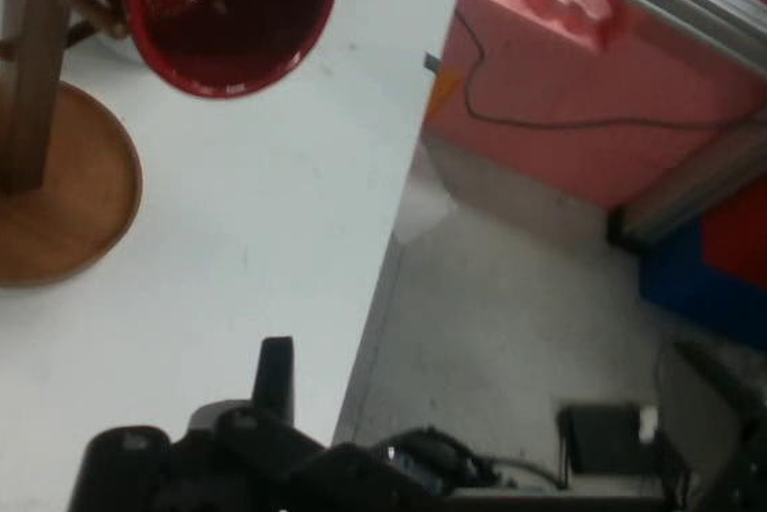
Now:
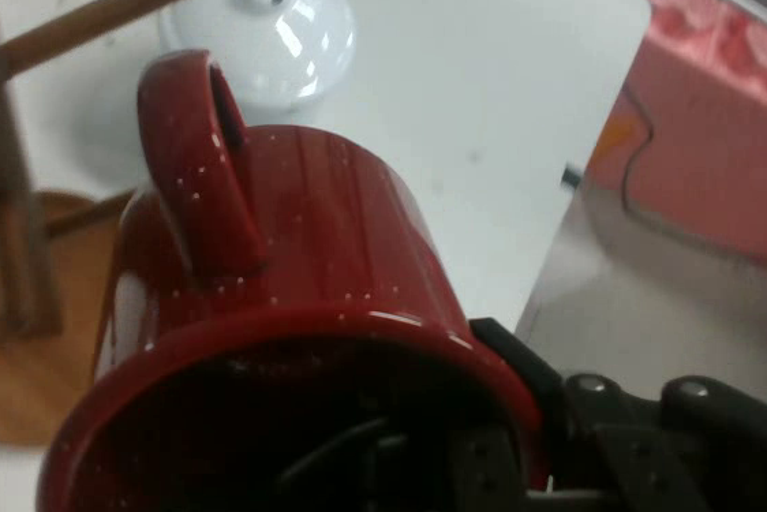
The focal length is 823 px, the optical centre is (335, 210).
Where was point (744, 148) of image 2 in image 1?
[553, 81]
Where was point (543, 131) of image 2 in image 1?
[404, 25]
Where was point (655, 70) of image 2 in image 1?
[475, 18]
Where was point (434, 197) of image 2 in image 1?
[326, 77]
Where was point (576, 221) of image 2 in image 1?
[424, 167]
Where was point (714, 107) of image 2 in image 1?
[525, 46]
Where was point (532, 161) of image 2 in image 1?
[399, 48]
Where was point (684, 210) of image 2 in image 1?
[511, 148]
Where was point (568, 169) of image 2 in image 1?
[428, 56]
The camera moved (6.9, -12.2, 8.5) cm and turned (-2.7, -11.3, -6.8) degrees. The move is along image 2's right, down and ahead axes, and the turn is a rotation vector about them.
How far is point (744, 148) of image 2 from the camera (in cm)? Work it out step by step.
In image 1: (553, 81)
Lens distortion: small
Without the rotation = (553, 81) rotated by (2.7, 11.3, 6.8) degrees = (759, 68)
Parallax in y = 68 - 148 = -80 px
Pixels from centre = 68 - 210 = -142 px
Depth = (focal length * move down - pixels from centre * move ahead) / parallax = (823 * (-12.2) - (-142) * 8.5) / (-80) = (-10040.6 - (-1207)) / (-80) = -8833.6 / (-80) = 110.4 cm
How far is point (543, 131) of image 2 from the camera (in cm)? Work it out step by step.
In image 1: (404, 25)
Lens distortion: small
Without the rotation = (404, 25) rotated by (2.7, 11.3, 6.8) degrees = (599, -5)
Parallax in y = -5 - 131 = -136 px
Pixels from centre = -5 - 210 = -215 px
Depth = (focal length * move down - pixels from centre * move ahead) / parallax = (823 * (-12.2) - (-215) * 8.5) / (-136) = (-10040.6 - (-1827.5)) / (-136) = -8213.1 / (-136) = 60.4 cm
